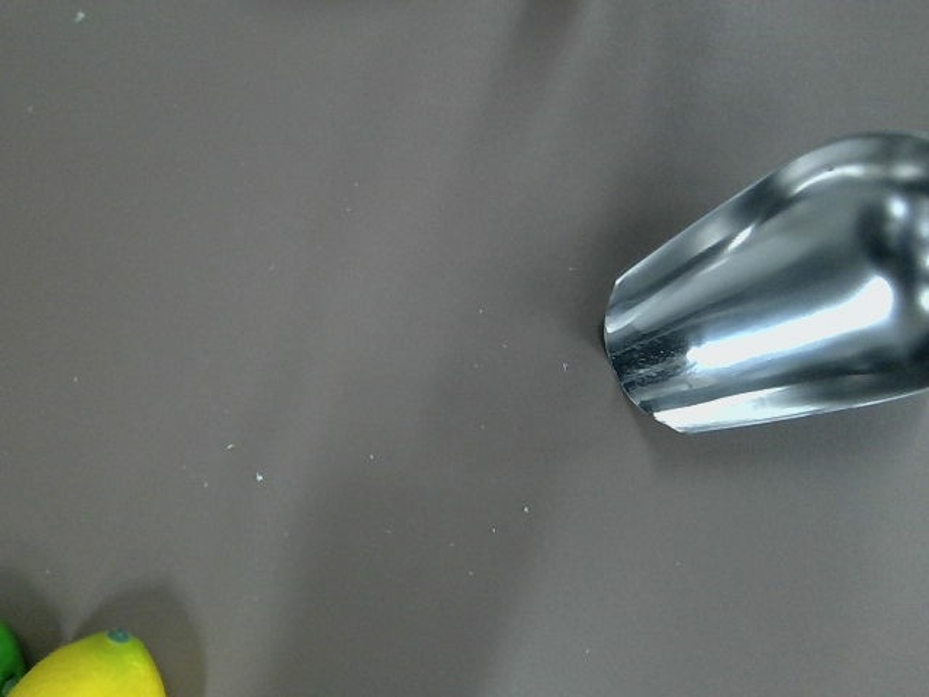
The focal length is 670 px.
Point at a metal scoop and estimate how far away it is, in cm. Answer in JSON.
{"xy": [781, 308], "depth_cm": 26.6}
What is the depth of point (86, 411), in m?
0.31
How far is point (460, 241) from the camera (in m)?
0.30
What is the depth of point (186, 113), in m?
0.32
